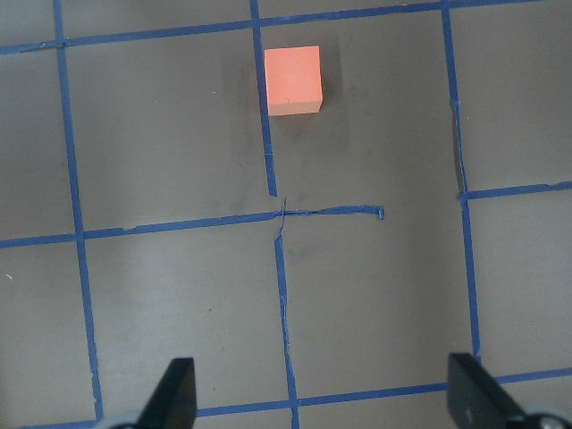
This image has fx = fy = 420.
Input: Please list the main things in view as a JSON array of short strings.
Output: ["orange block", "blue lines", "grey surface", "dark gripper fingers"]
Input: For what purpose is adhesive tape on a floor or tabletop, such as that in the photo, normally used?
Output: Marking out areas
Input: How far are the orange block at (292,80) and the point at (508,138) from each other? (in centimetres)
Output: roughly 28.5 cm
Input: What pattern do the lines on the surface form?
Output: The blue lines form a grid of roughly rectangular cells, with some gaps in the lines.
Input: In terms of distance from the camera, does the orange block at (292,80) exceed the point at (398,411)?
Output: no
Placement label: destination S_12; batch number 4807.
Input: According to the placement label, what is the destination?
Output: S_12
